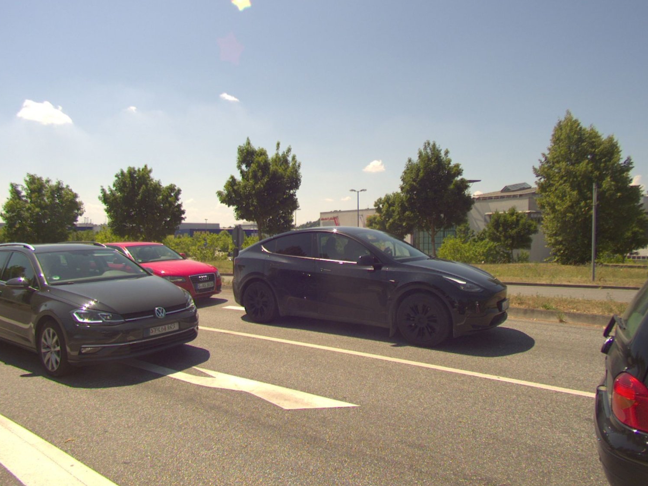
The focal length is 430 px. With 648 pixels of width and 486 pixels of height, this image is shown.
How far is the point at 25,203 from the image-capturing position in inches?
1542

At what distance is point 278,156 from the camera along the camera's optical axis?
98.8ft

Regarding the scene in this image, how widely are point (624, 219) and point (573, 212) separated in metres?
2.68

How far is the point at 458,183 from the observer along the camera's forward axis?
31.2 m

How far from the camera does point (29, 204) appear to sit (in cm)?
3900

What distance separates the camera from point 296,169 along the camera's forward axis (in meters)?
30.0

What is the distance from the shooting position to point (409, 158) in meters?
30.7

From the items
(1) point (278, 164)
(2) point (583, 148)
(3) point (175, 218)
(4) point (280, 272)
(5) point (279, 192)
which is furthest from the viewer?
(3) point (175, 218)

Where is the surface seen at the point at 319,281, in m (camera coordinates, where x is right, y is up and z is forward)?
(-0.08, -0.58, 6.69)

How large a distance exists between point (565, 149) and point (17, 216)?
44247 mm

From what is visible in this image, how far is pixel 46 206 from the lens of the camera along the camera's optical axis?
38.9 m

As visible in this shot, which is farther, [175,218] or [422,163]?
[175,218]

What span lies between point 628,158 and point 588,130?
2377mm

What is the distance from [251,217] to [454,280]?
24.4m

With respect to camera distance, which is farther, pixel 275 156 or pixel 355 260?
pixel 275 156

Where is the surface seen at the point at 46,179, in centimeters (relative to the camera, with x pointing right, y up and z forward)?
(-2693, 595, 4016)

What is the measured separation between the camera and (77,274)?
20.5 feet

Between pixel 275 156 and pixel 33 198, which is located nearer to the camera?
pixel 275 156

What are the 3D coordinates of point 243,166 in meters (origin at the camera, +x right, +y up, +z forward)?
(-5.57, 5.13, 29.42)

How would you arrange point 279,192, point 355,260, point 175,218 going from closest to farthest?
point 355,260, point 279,192, point 175,218

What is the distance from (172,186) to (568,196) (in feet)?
102

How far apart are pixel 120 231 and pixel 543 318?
38143mm

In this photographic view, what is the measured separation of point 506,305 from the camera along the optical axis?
19.4 feet
